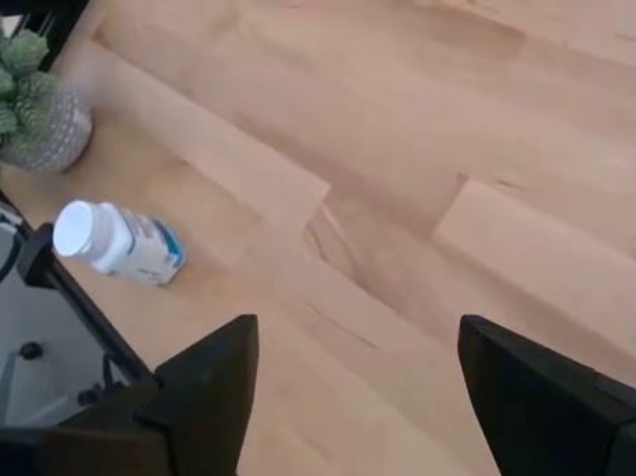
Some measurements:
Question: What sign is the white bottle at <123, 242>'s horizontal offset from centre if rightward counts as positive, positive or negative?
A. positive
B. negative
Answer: B

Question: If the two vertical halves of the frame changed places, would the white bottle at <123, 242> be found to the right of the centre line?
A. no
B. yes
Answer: B

